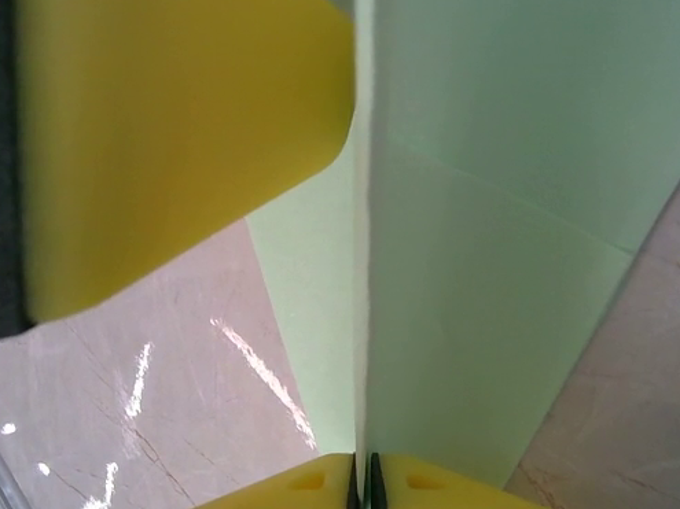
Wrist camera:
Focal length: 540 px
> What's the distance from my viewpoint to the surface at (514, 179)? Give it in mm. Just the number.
77
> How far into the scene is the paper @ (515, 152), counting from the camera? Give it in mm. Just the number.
76
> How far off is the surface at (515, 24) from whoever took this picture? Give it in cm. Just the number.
7.3
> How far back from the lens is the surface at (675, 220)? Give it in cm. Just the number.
6.6
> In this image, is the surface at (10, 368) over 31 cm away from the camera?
No
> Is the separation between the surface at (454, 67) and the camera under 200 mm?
Yes
